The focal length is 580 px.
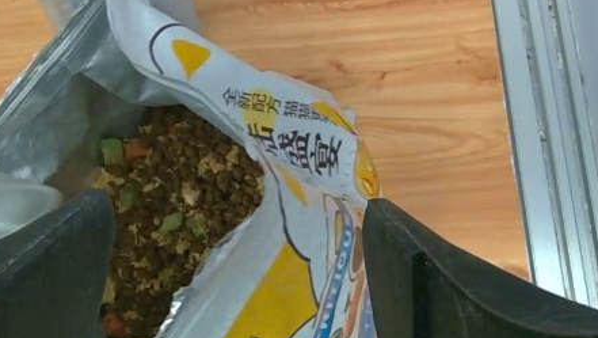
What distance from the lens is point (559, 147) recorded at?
0.532m

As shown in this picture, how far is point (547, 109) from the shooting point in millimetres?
534

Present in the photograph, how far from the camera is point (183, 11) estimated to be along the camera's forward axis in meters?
0.479

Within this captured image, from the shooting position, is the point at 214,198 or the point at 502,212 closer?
the point at 214,198

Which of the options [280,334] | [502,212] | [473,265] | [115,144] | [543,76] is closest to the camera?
[473,265]

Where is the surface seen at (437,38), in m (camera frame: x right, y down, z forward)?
(0.123, -0.117, 0.522)

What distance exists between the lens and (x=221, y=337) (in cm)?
20.9

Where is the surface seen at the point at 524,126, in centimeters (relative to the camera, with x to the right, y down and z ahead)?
(19.6, -3.7, 52.0)

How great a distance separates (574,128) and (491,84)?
0.332 feet

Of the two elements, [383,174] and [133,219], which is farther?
[383,174]

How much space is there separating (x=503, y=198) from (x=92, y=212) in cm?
43.1

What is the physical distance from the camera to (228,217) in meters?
0.358

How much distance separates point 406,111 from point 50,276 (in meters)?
0.438

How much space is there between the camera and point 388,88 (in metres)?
0.516

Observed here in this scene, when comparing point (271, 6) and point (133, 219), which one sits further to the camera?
point (271, 6)

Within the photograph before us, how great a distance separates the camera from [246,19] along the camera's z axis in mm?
528

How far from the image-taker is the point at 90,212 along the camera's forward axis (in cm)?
12.9

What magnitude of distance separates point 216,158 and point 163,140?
37 mm

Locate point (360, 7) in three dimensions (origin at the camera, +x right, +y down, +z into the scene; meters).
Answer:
(0.055, -0.147, 0.528)

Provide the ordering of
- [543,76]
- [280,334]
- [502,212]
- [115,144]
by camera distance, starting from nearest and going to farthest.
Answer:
1. [280,334]
2. [115,144]
3. [502,212]
4. [543,76]

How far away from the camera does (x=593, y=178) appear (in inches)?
21.59

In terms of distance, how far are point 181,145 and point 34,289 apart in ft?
0.898

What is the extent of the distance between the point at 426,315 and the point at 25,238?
7.5 centimetres
